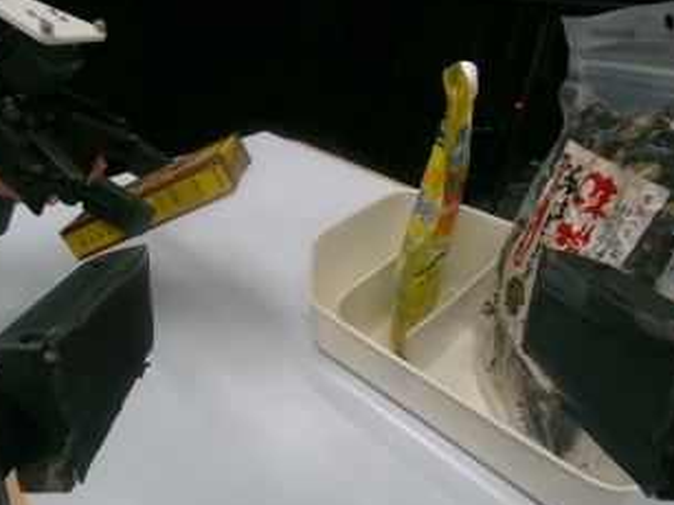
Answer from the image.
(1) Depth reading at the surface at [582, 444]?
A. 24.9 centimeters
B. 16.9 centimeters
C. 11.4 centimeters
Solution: A. 24.9 centimeters
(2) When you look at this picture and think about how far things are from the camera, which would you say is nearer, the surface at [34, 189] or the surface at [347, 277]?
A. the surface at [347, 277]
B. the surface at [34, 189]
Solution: B. the surface at [34, 189]
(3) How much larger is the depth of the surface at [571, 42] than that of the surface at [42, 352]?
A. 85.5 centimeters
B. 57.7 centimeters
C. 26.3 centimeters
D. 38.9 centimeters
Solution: C. 26.3 centimeters
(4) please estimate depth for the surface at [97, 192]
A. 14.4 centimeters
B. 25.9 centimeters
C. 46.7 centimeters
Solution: B. 25.9 centimeters
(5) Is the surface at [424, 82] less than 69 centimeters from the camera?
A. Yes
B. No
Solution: B. No
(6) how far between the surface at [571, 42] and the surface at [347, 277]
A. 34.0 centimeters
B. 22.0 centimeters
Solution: B. 22.0 centimeters
